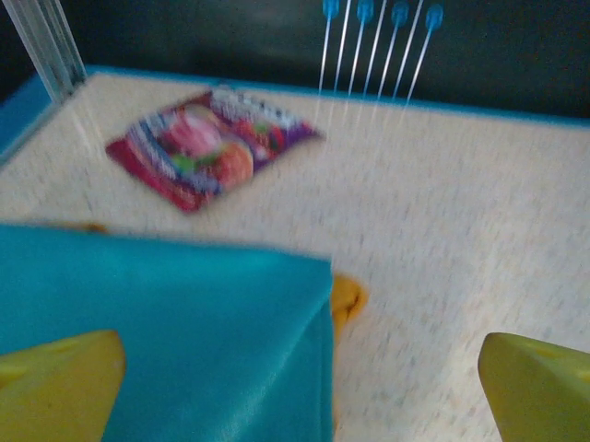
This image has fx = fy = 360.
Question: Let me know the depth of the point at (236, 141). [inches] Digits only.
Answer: 11.9

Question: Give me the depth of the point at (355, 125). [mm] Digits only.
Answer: 384

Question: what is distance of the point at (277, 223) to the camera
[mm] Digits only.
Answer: 286

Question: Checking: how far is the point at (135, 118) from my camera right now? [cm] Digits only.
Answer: 36.4

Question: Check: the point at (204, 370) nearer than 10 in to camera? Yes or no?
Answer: yes

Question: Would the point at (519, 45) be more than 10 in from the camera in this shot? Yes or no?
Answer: yes

